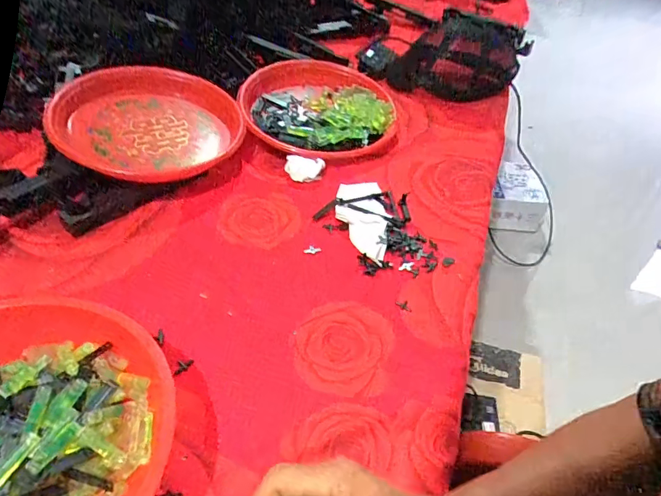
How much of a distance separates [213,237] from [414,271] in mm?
249

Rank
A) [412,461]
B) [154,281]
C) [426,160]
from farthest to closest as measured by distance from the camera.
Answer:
[426,160] → [154,281] → [412,461]

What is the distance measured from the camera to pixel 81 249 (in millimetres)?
546

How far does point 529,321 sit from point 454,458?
115.8 centimetres

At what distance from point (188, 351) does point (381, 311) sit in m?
0.204

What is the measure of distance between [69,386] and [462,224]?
483 millimetres

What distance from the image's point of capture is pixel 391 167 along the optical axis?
2.332 feet

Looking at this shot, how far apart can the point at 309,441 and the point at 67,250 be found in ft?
1.212

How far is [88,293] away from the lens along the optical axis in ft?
1.596

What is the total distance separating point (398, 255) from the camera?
56.9cm

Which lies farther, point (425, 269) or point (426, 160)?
point (426, 160)

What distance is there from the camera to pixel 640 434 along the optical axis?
302mm

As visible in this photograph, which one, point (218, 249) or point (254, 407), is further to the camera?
point (218, 249)

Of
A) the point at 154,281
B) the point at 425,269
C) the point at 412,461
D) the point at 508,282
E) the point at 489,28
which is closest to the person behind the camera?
the point at 412,461

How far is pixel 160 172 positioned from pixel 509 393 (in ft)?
2.162

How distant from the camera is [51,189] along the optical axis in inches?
23.29

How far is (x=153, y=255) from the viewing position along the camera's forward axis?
0.541 m

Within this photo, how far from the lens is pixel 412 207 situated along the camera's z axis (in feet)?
2.081

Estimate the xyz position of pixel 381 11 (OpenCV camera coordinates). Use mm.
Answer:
(118, -541, 1054)

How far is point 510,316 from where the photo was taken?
138.5 centimetres

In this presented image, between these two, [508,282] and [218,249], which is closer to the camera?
[218,249]

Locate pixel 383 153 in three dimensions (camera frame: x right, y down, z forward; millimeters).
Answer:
(84, -148, 726)

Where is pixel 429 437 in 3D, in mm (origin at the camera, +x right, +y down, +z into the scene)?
(87, 165, 403)
